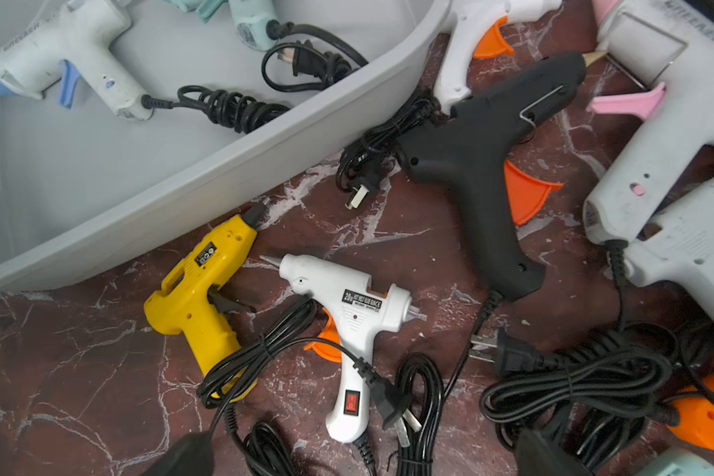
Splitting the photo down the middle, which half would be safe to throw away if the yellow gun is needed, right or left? right
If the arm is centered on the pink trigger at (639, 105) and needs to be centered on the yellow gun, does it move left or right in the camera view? left
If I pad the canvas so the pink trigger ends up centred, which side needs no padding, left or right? left
